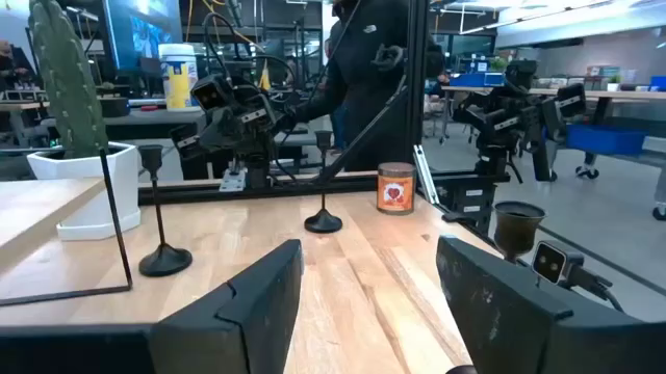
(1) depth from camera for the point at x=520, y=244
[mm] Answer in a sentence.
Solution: Relative to the camera, the point at x=520, y=244 sits at a depth of 221 mm.
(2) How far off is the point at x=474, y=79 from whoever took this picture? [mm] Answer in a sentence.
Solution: The depth of the point at x=474, y=79 is 4826 mm.
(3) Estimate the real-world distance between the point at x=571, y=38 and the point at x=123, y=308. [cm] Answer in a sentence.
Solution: The vector from the point at x=571, y=38 to the point at x=123, y=308 has a length of 571.6 cm.
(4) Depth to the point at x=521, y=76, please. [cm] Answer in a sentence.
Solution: The point at x=521, y=76 sits 82.6 cm from the camera.
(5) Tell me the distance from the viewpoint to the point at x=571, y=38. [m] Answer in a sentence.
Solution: From where the picture was taken, the point at x=571, y=38 is about 4.443 m away.
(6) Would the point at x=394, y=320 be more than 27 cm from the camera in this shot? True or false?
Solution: True.
